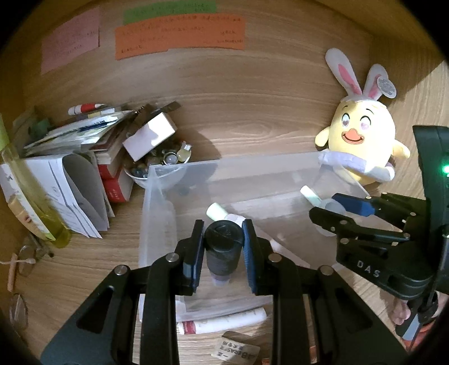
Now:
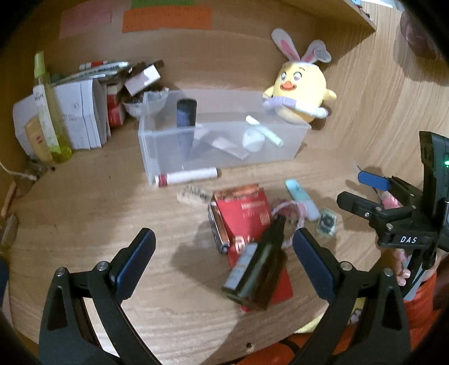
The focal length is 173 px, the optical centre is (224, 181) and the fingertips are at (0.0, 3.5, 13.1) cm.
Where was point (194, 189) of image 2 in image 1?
[233, 347]
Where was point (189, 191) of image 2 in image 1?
[227, 349]
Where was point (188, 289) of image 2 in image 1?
out of view
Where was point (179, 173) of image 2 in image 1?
[213, 322]
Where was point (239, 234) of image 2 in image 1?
out of view
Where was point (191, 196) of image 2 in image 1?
[230, 355]
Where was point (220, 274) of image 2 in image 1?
out of view
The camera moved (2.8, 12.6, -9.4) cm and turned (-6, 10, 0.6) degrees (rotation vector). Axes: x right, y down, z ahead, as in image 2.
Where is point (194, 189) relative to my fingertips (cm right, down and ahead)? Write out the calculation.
Same point in image 1: (233, 347)
Lens distortion: too large to triangulate
Depth by eye ~ 21.0 cm
Right of the camera ~ -3.8 cm
Down from the camera ~ 0.9 cm
Offset = (right, down, depth) - fingertips = (-3.8, 0.9, 21.0) - (0.0, 3.5, 13.1) = (-3.8, -2.6, 7.9) cm
Between the fingers? no
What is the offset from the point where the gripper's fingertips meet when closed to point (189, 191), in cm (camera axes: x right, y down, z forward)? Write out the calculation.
Same point in image 1: (227, 349)
Lens distortion: too large to triangulate
Depth by eye ~ 20.7 cm
Right of the camera ~ -4.4 cm
Down from the camera ~ 1.1 cm
Offset = (right, down, depth) - fingertips = (-4.4, 1.1, 20.7) - (0.0, 3.5, 13.1) = (-4.4, -2.4, 7.6) cm
Between the fingers? no
